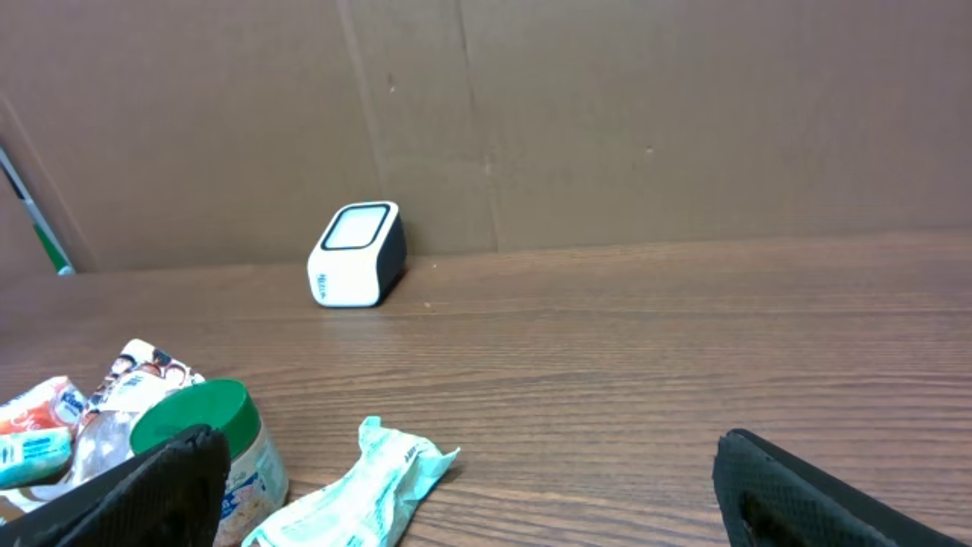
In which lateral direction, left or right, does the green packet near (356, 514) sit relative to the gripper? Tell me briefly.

Left, no doubt.

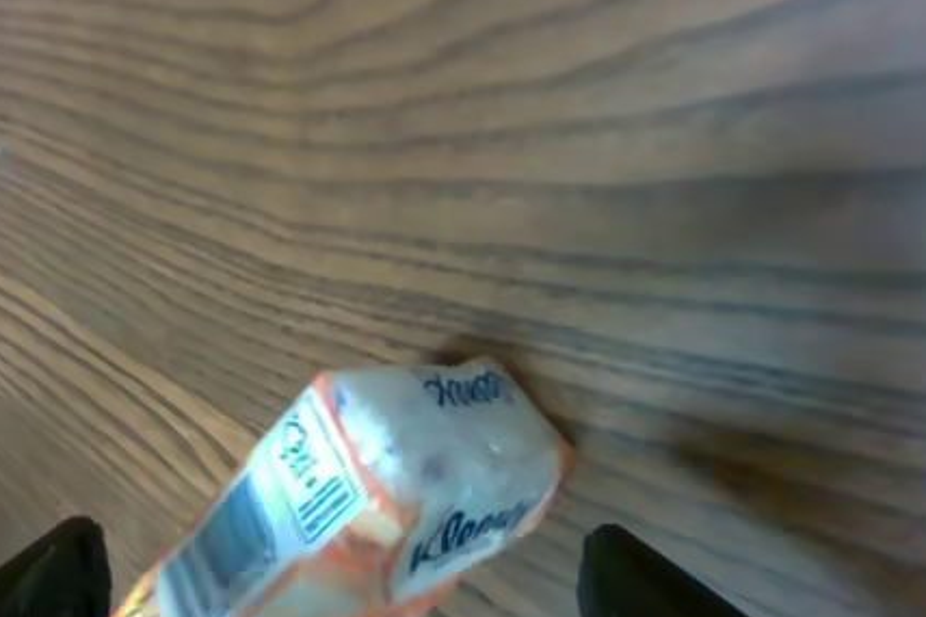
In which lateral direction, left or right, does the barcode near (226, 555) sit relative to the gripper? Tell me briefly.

Left, no doubt.

